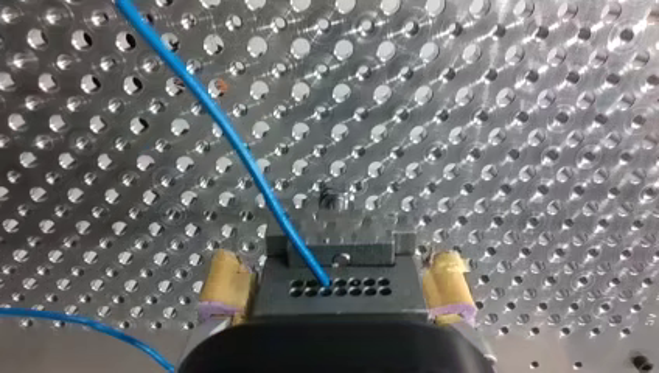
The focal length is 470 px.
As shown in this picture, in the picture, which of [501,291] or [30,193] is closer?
[30,193]

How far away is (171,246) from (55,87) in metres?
0.099

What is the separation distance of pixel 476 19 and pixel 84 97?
187 mm

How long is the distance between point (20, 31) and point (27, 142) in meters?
0.054

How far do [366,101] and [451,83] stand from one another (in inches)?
1.64

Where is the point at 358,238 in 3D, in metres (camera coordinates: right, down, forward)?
(0.007, 0.010, 0.119)

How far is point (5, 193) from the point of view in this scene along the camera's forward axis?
0.817 feet

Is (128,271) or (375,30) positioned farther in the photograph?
(128,271)

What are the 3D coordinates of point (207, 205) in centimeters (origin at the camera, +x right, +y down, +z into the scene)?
(-6.7, 0.3, 25.4)

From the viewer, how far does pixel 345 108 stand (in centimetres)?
23.0

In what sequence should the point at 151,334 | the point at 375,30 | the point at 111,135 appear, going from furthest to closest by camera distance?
the point at 151,334
the point at 111,135
the point at 375,30

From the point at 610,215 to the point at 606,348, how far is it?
4.13 inches

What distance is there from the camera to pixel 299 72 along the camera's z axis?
221 millimetres

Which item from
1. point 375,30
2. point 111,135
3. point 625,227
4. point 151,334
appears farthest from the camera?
point 151,334

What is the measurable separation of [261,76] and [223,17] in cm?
3.0

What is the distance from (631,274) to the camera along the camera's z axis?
281 millimetres

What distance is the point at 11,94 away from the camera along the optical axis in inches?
8.84

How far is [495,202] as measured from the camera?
256 millimetres

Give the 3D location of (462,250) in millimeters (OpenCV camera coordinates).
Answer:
(75, 30, 269)

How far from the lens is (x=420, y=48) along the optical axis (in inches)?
8.54

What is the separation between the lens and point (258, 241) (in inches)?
10.41

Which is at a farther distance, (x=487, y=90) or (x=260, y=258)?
(x=260, y=258)

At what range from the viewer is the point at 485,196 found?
254 mm
